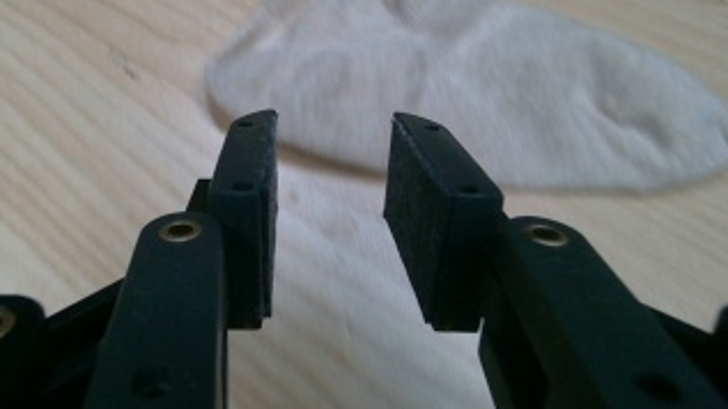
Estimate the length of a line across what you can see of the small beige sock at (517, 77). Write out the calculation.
Physical size ≈ 16.4 cm
Opposite edges: (231, 44), (719, 101)
Size in pixels = √((719 − 231)² + (101 − 44)²) = 491 px
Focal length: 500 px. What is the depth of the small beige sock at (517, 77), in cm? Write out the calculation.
Depth = focal length × physical size ÷ size in pixels = 500 × 16.4 ÷ 491 = 16.7 cm
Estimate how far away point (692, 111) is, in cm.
16.0
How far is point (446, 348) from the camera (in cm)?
13.2
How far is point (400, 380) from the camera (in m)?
0.128
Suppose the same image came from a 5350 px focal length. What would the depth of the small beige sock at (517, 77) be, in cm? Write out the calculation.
Depth = focal length × physical size ÷ size in pixels = 5350 × 16.4 ÷ 491 = 178.7 cm
